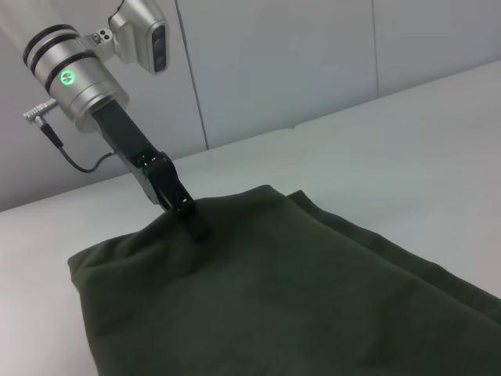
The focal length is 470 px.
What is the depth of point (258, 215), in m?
0.495
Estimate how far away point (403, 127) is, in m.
0.748
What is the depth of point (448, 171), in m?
0.557
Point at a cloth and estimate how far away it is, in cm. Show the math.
Location: (293, 291)
Edge pixels: (73, 281), (462, 281)
Size in the image = 462 − 73 = 389 px
Physical size ≈ 33.7 cm
Depth = focal length × physical size ÷ size in the image = 470 × 33.7 ÷ 389 = 40.7 cm
